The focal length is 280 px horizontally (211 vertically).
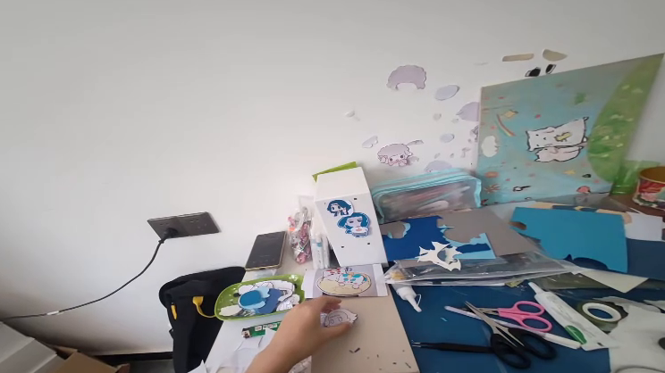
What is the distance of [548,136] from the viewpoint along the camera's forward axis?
0.63 meters

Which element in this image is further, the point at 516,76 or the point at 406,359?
the point at 516,76

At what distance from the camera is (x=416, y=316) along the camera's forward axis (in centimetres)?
41.0

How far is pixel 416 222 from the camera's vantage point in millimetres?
560

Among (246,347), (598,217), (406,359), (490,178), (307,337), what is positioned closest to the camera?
(307,337)

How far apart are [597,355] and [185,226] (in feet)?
2.83

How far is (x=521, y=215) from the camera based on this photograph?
0.57 meters

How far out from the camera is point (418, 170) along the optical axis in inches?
26.38

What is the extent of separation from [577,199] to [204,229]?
0.92 metres

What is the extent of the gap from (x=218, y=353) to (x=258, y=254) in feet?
0.92

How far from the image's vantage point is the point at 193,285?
71.4 cm

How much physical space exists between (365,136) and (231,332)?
55.8 cm

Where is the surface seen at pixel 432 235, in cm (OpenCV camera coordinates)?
(17.6, 11.8, 50.7)

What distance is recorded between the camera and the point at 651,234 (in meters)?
0.50

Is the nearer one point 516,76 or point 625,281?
point 625,281

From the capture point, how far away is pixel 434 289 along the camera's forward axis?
47.0 centimetres

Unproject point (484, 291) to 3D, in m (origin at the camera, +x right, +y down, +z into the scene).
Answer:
(0.248, 0.230, 0.454)

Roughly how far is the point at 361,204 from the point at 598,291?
1.308 ft

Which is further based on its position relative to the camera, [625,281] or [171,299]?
[171,299]

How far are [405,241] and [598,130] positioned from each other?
475mm

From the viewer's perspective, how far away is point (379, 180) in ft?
2.23

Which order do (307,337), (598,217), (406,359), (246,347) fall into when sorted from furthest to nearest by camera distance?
(598,217), (246,347), (406,359), (307,337)

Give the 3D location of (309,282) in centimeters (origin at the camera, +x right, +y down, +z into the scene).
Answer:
(-4.2, 23.5, 49.1)
